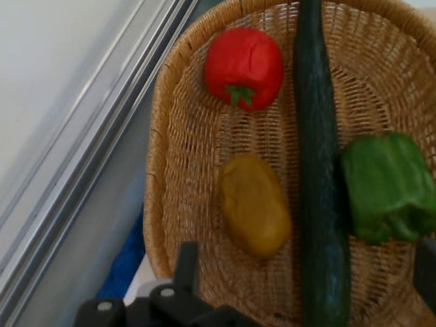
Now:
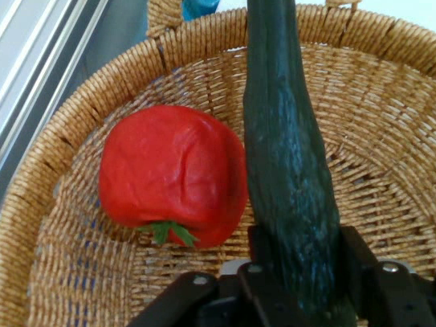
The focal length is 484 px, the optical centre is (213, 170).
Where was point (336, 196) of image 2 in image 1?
[335, 89]
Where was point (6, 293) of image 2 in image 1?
[161, 108]
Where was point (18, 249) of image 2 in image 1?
[166, 91]
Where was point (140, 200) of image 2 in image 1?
[227, 70]
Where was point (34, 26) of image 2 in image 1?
[156, 8]
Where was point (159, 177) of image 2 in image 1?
[238, 59]
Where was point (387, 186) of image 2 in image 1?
[364, 84]
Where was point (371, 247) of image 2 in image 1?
[352, 115]
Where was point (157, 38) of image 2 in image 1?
out of view
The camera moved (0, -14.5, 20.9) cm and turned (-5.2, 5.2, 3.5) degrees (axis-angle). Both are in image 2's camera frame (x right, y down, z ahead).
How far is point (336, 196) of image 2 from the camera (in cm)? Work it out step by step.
In image 1: (335, 89)
Lens distortion: small
With the camera's turn undone = (335, 89) rotated by (5.2, -5.2, -3.5) degrees = (285, 39)
Shift in y = 39 - 196 = -157 px
Pixels from centre = 39 - 170 = -131 px
Depth = (focal length · move down - pixels from centre · move ahead) / shift = (484 · (-14.5) - (-131) · 20.9) / (-157) = (-7018 - (-2737.9)) / (-157) = -4280.1 / (-157) = 27.3 cm
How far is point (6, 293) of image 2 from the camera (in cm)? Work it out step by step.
In image 1: (161, 108)
Lens distortion: small
With the camera's turn undone = (161, 108) rotated by (5.2, -5.2, -3.5) degrees = (110, 66)
Shift in y = 66 - 293 = -227 px
Pixels from centre = 66 - 170 = -104 px
Depth = (focal length · move down - pixels from centre · move ahead) / shift = (484 · (-14.5) - (-104) · 20.9) / (-227) = (-7018 - (-2173.6)) / (-227) = -4844.4 / (-227) = 21.3 cm
